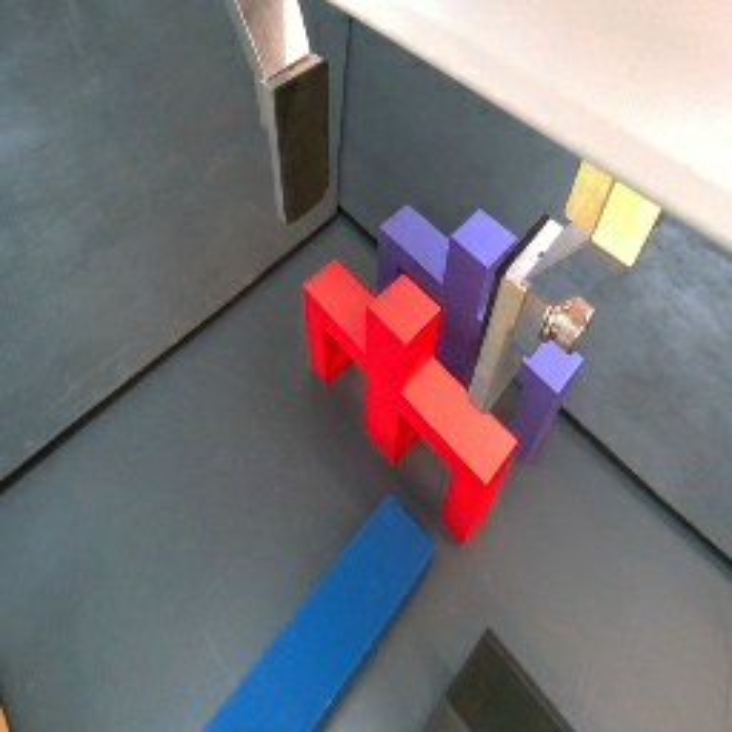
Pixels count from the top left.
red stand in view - yes
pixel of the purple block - column 433, row 264
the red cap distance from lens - no red cap in this image
